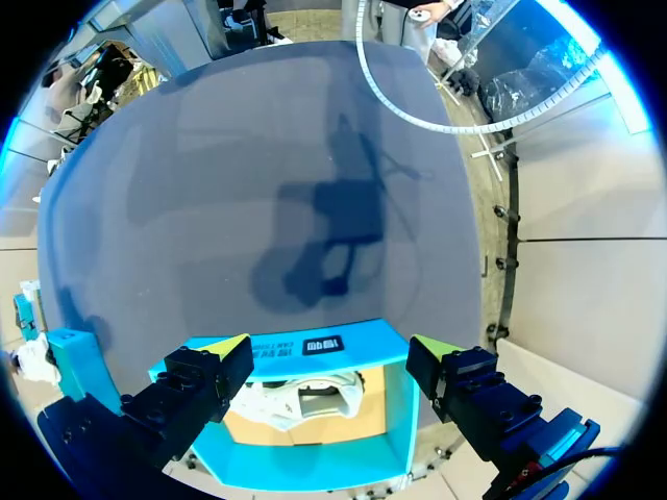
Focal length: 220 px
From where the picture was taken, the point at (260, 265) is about 34.9 centimetres away.
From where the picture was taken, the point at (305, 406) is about 28.1 centimetres away.
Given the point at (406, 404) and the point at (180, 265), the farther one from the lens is the point at (180, 265).
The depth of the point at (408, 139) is 36.7 centimetres.
